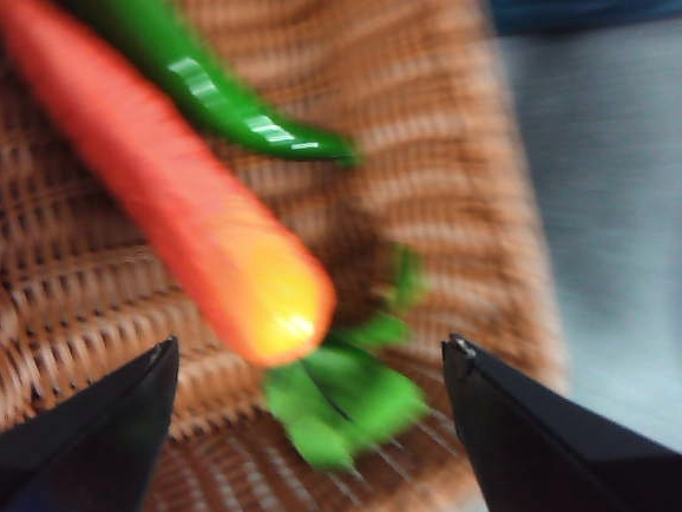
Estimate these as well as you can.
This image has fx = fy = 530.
- L/R offset to the green pepper at 199,74 (mm; use signs: + is left): +37
- measured fingertip distance to the carrot at 181,210 (mm): 61
- tool tip to the green pepper at 199,74 along axis (mm): 68
